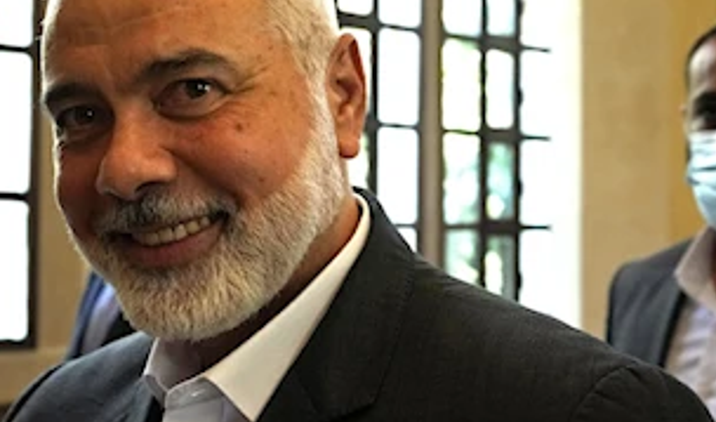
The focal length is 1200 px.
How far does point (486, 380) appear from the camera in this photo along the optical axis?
112cm

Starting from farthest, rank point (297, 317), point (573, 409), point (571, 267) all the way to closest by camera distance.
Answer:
1. point (571, 267)
2. point (297, 317)
3. point (573, 409)

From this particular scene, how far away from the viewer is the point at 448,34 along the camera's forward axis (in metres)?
6.80

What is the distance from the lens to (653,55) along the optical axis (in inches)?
278

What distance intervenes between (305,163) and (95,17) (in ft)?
0.87

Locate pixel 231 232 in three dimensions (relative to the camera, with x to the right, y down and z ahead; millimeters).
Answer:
(-131, 22, 1242)

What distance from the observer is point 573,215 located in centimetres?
689

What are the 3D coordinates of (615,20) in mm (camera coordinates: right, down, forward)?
(1448, -1071, 7007)

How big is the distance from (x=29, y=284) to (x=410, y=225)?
2.41m

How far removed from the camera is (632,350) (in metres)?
2.70

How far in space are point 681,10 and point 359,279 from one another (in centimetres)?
634

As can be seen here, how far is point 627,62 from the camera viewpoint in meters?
7.02

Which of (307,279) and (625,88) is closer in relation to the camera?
(307,279)

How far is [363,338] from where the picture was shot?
1.18m

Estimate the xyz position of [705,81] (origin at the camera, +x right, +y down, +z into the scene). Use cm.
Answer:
(74, -27, 264)

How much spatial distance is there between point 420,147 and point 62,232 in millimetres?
2422

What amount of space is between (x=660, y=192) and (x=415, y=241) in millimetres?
1540

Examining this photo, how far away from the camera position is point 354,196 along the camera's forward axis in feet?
4.58

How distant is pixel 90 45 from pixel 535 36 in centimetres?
625

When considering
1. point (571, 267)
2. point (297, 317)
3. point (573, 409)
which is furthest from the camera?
point (571, 267)

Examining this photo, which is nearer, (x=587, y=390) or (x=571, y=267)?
(x=587, y=390)

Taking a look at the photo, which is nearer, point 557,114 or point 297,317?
point 297,317

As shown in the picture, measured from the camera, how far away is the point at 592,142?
6895mm
